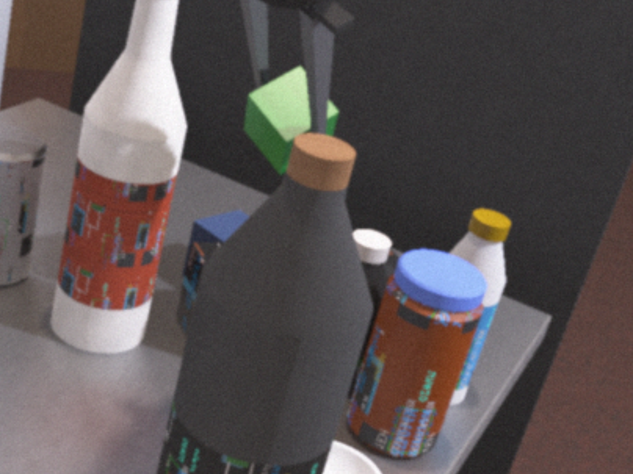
Operator: I want to know how far the cube near x=282, y=116 is from the camera. Measure in cm.
Robot: 75.9
Operator: Does point x=270, y=376 fall at a range of less than 30 cm from the camera? Yes or no?
Robot: No
Operator: depth from camera for point x=544, y=210
Measure in cm.
Robot: 119.7
